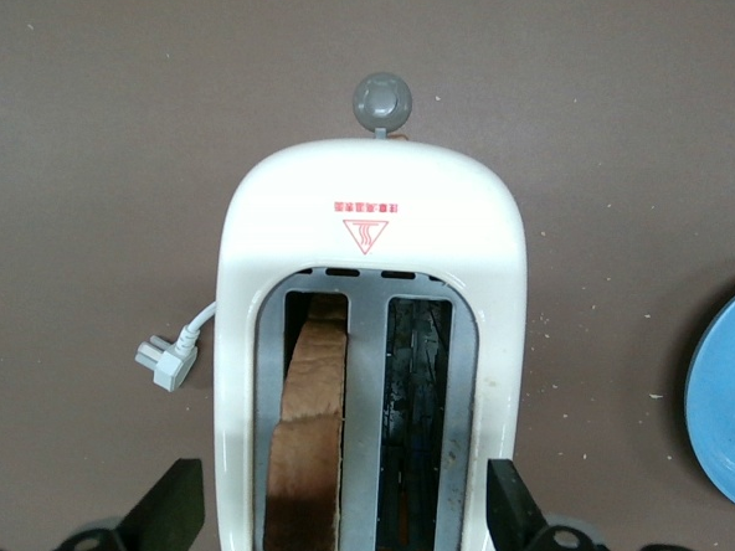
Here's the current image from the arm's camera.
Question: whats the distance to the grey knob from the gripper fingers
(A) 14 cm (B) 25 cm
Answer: (A)

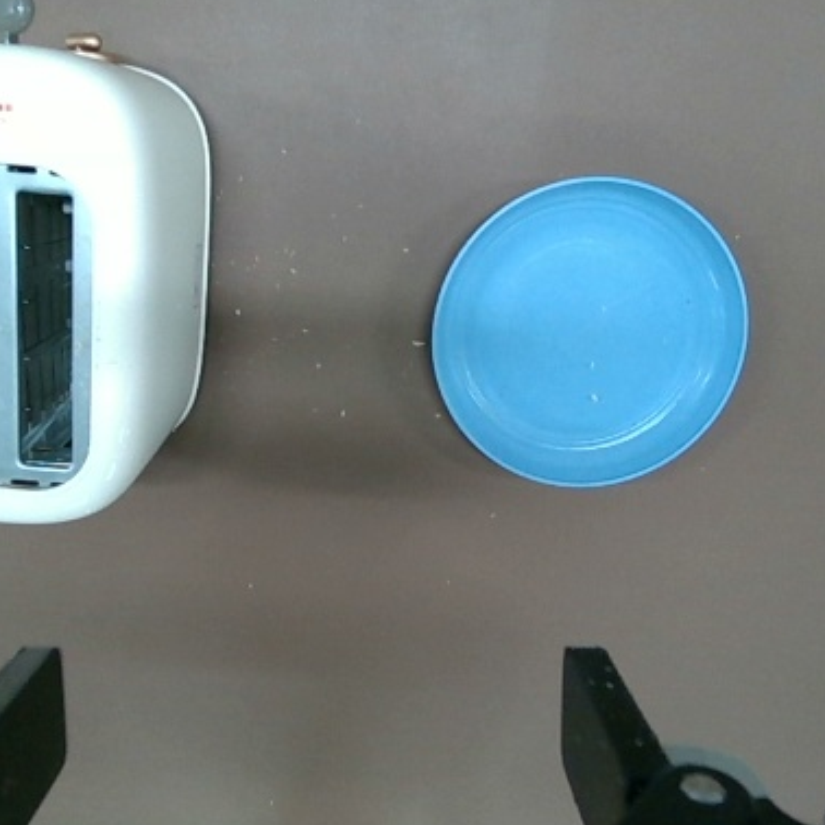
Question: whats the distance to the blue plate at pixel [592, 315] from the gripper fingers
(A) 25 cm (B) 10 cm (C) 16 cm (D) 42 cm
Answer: (D)

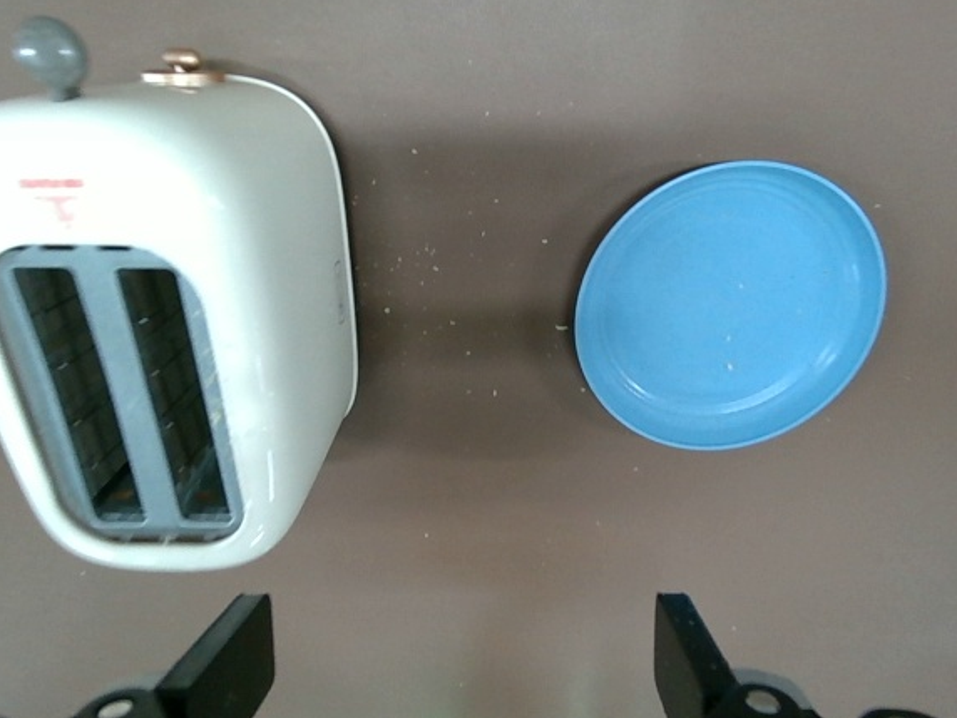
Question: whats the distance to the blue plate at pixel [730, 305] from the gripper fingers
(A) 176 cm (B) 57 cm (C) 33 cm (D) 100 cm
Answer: (C)

